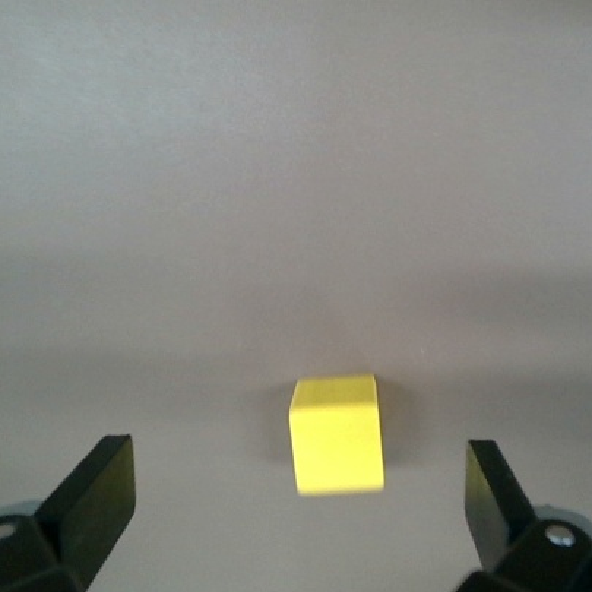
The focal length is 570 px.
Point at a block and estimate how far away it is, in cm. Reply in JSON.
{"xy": [336, 434], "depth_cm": 30.4}
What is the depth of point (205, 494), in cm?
37.7
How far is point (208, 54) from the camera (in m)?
0.335
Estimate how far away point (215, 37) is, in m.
0.334
